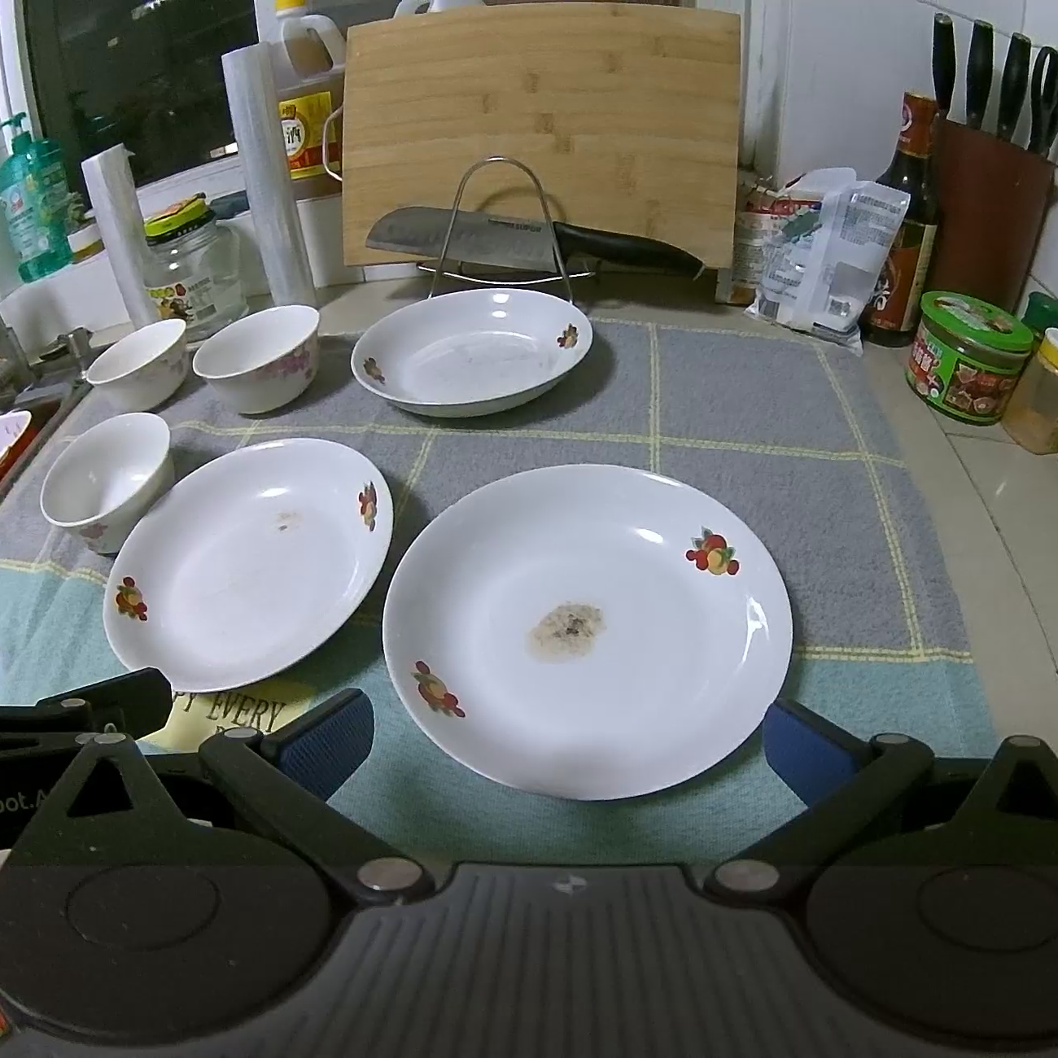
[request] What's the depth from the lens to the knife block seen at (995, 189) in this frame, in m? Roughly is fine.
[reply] 0.35 metres
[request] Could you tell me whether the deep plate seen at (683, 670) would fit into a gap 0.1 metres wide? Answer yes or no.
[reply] No
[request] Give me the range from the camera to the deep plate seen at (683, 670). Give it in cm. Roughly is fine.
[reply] 27 centimetres
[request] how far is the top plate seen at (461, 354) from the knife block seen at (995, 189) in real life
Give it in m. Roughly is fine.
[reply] 0.49 metres
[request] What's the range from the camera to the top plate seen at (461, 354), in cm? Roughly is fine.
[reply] 46 centimetres
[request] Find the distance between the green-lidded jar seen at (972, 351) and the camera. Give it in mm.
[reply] 365 millimetres
